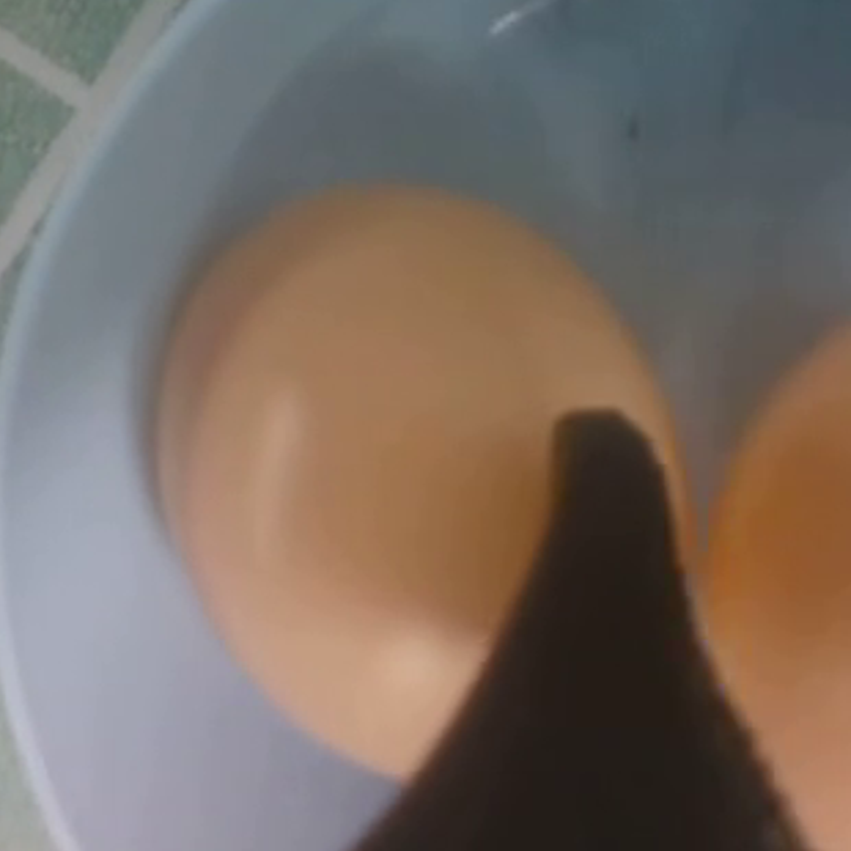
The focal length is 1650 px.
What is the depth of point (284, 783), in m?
0.148
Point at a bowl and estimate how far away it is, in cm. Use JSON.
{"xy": [805, 37], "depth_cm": 15.2}
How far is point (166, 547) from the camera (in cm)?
14.0
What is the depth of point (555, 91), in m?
0.155
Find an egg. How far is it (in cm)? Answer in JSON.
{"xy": [380, 358], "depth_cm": 12.8}
